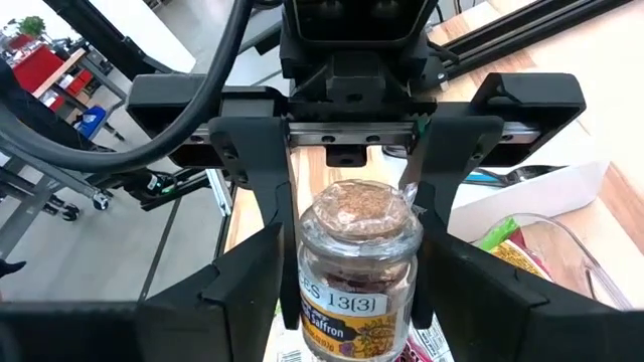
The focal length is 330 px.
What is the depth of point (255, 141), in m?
0.12
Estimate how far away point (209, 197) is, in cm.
222.9
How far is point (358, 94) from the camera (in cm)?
13.2
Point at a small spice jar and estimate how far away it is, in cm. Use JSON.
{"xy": [360, 227], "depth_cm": 9.2}
